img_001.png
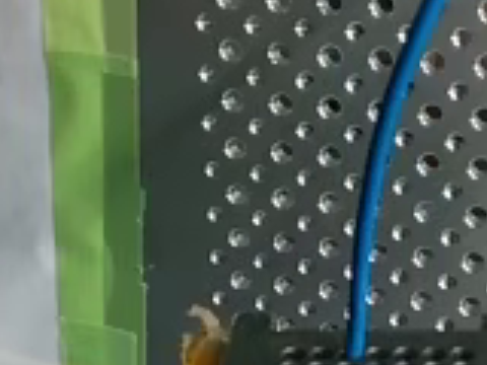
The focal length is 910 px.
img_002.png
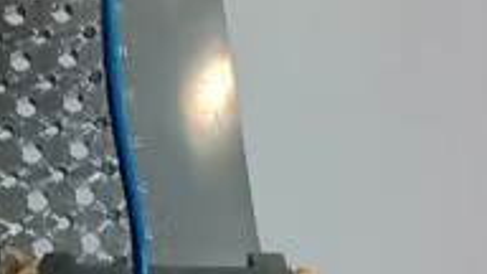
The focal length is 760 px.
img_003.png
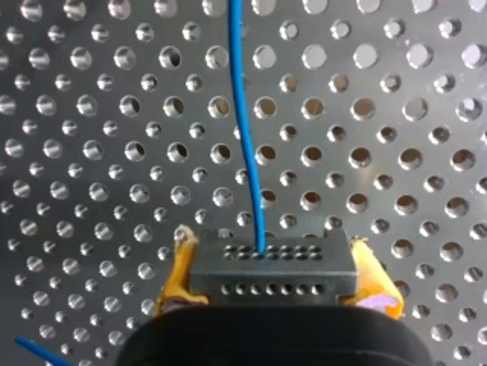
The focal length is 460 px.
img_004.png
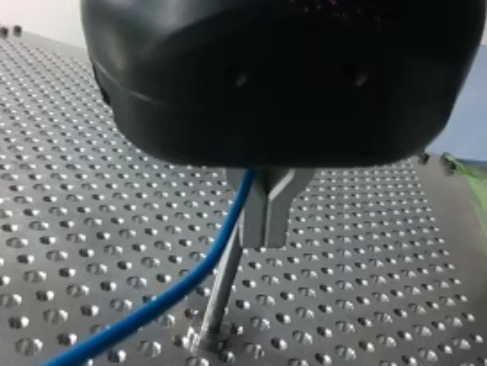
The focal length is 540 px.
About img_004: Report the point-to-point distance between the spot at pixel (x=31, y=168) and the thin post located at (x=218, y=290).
17.5 cm
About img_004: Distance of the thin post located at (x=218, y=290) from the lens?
21.4 cm
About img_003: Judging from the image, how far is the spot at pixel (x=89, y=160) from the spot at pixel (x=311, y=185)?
10.2 cm
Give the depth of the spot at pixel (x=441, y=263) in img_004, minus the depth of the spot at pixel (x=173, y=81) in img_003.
16.2 cm
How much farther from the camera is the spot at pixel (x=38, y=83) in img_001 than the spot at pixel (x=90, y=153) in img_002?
8.6 cm
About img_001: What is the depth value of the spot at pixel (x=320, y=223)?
37.5 cm
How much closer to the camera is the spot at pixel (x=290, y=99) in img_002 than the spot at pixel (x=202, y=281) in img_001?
5.3 cm
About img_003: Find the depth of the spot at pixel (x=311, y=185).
19.7 cm
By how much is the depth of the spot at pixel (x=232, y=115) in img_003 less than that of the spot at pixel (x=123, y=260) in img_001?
21.9 cm
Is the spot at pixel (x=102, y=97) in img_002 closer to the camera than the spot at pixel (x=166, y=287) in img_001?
yes
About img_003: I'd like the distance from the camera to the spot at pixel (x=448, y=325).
20.3 cm
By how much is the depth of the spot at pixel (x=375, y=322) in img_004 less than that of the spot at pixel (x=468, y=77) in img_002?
11.1 cm
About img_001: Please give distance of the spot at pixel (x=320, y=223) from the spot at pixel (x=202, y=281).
6.3 cm
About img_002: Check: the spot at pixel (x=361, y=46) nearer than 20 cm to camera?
no
